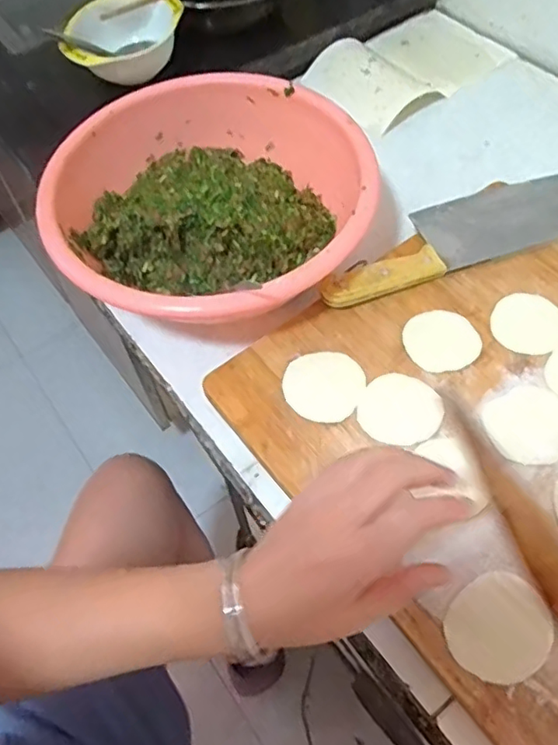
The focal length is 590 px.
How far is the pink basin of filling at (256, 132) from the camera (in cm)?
55.9
